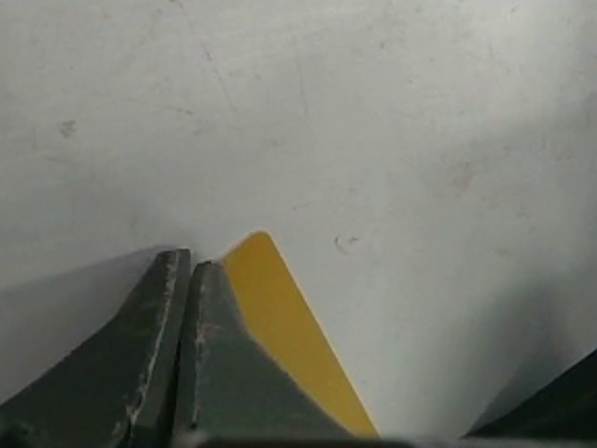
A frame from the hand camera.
Is it point (x=425, y=185) or point (x=301, y=411) that's closer to the camera? Point (x=301, y=411).
Point (x=253, y=92) is how far from the camera? No need to be exact. 151 mm.
distance camera point (x=515, y=140)
No need to be exact. 192 mm.
Please compute the straight-line distance between point (x=428, y=281) and point (x=452, y=164). No need to be exact. 27 mm.
Tell me how far into the scene point (x=452, y=164) sits, measured from the camera. No need to be exact. 183 mm.
Tell me the distance from the camera to point (x=428, y=281). No need to be exact. 188 mm.
Measure how far point (x=425, y=185) and point (x=515, y=140) are from each other. No need to be exact. 27 mm.
Please tell me the depth of point (x=239, y=283) as seen from the camera. No need to be exact. 159 mm.
